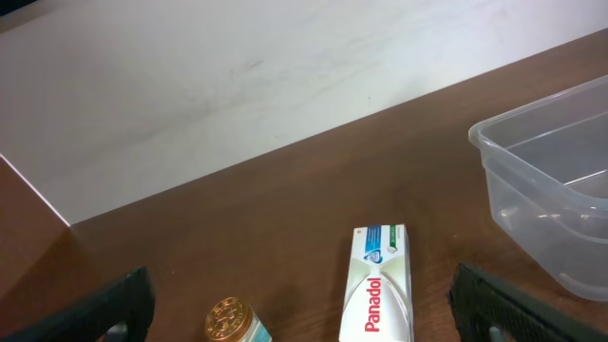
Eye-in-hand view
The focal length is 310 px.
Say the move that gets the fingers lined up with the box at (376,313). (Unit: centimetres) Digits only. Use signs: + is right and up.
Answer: (5.6, -12.7)
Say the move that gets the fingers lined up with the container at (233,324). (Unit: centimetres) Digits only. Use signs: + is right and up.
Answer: (-5.2, -13.1)
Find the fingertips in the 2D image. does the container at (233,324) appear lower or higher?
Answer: lower
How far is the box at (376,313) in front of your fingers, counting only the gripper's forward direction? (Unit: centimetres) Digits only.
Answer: 9.2
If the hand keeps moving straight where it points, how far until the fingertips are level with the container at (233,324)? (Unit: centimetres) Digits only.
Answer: 8.5
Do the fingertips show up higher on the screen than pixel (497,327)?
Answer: yes
